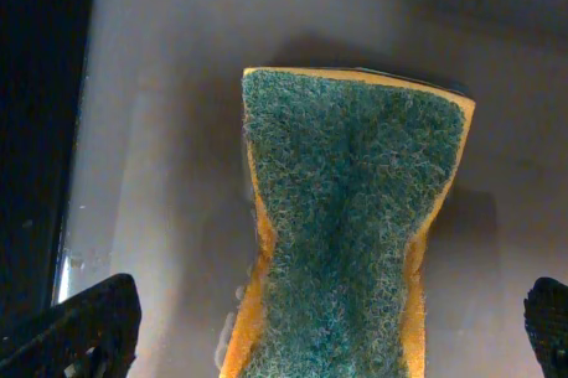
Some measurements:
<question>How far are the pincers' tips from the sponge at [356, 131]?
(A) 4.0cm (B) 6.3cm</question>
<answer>A</answer>
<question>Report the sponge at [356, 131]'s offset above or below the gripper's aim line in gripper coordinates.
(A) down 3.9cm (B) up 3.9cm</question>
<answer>B</answer>
